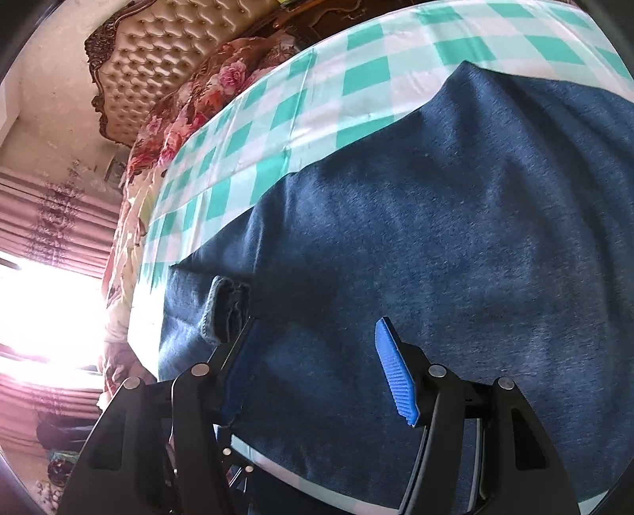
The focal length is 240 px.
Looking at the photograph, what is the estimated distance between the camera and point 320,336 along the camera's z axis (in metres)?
0.160

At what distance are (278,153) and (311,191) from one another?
0.375 feet

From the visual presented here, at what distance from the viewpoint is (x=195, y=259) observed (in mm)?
297

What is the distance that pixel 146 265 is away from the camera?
499 millimetres

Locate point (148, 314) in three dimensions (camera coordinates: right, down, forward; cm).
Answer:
(-37.0, 11.2, 42.9)

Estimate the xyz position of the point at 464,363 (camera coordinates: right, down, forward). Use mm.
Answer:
(75, 51, 102)

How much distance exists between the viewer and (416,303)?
12.6 centimetres

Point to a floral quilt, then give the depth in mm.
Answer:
(190, 106), 733 mm

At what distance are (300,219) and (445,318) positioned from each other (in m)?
0.128

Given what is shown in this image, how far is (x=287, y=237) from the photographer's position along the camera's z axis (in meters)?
0.200

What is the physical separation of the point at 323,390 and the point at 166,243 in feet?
1.459

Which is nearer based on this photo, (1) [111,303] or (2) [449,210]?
(2) [449,210]

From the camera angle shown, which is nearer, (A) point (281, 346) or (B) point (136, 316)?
(A) point (281, 346)

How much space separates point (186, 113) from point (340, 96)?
2.839 ft

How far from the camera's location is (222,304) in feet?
0.670

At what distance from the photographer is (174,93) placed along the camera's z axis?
110.0cm

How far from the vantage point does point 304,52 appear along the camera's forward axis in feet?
0.993

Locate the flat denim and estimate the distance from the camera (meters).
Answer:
(455,237), 0.119 meters

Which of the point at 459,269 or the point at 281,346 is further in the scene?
the point at 281,346
